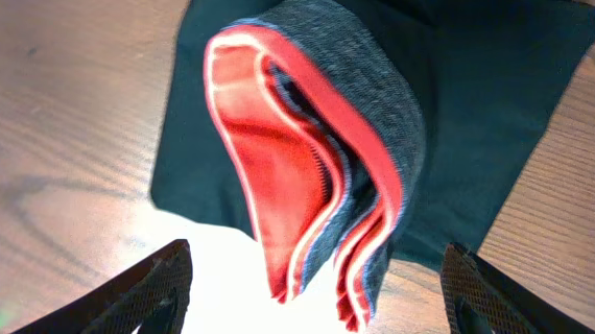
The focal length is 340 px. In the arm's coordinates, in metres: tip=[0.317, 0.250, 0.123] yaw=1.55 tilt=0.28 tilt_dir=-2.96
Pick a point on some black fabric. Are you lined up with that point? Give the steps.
Black fabric: at (483, 38)
Where the gripper would land: (326, 197)
Error right in the image ≈ 0.091 m
Error up in the image ≈ 0.081 m
Image right, in the arm's axes = (cos(yaw), sin(yaw)) = (cos(1.55), sin(1.55)) = (0.021, 1.000)
Image up, in the arm's axes = (-sin(yaw), cos(yaw)) = (-1.000, 0.021)
Move = error right × image right + error up × image up = 0.091 × (0.021, 1.000) + 0.081 × (-1.000, 0.021) = (-0.079, 0.093) m
Goal = tip + move = (0.317, 0.250) + (-0.079, 0.093) = (0.238, 0.343) m
Length of the move = √((-0.079)² + 0.093²) = 0.122 m
Lined up (within 0.02 m)? 0.122 ≥ 0.02, so no
